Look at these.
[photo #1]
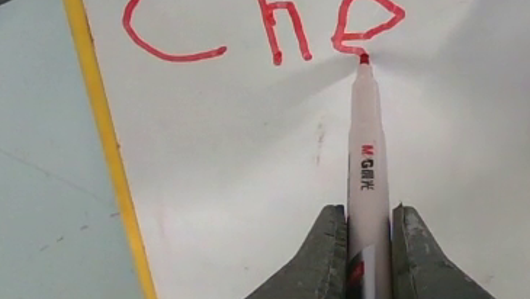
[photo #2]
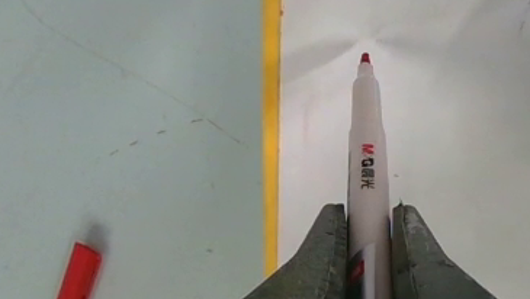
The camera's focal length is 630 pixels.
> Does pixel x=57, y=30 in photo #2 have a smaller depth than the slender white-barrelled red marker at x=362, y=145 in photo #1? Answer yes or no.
no
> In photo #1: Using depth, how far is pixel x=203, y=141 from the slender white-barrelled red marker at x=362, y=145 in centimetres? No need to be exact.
about 9cm
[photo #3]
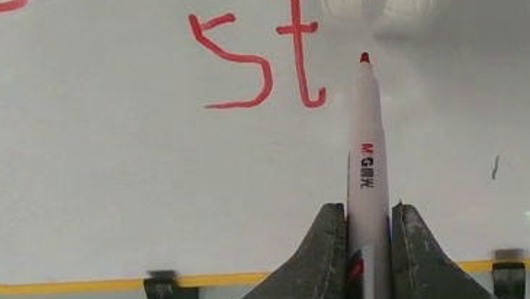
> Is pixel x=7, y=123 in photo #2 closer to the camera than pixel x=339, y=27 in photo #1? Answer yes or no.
no
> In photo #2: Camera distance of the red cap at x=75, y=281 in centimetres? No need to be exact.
about 33cm
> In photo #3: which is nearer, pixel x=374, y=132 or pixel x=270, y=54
pixel x=374, y=132
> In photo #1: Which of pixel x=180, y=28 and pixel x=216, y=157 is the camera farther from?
pixel x=216, y=157
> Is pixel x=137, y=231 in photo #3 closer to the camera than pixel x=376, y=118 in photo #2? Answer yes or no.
no
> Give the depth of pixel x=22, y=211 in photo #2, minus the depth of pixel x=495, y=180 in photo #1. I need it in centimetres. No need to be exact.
13cm
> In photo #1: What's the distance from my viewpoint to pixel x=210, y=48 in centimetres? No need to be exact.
about 21cm
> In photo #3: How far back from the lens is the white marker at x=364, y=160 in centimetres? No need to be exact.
about 15cm
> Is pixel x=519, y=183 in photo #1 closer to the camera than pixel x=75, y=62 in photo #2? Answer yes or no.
yes
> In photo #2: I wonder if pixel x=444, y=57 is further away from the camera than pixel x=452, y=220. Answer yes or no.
no
